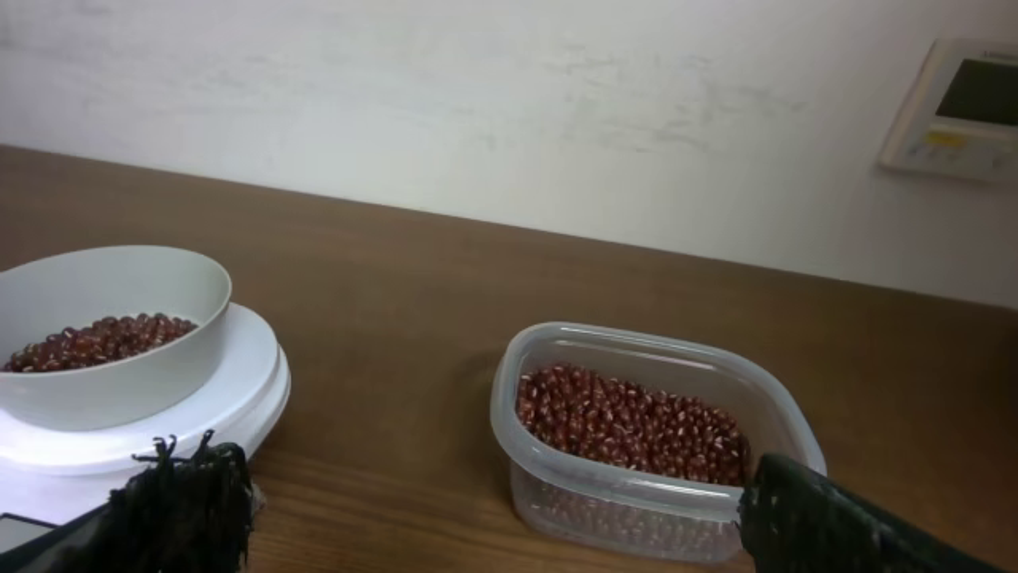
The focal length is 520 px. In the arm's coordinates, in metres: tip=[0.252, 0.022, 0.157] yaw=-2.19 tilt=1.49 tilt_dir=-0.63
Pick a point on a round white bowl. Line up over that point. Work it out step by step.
Round white bowl: at (69, 288)
Going straight down, the gripper lands: below the picture
Error right in the picture ≈ -0.241 m
Error up in the picture ≈ 0.185 m
Picture right, in the arm's axes = (cos(yaw), sin(yaw)) = (cos(-2.19), sin(-2.19)) = (-0.580, -0.814)
Picture up, in the arm's axes = (-sin(yaw), cos(yaw)) = (0.814, -0.580)
Move = error right × picture right + error up × picture up = -0.241 × (-0.580, -0.814) + 0.185 × (0.814, -0.580) = (0.290, 0.089) m
Target = tip + move = (0.252, 0.022) + (0.290, 0.089) = (0.542, 0.111) m
Distance to move = √(0.290² + 0.089²) = 0.303 m
Lined up to begin with (within 0.02 m)? 0.303 ≥ 0.02, so no
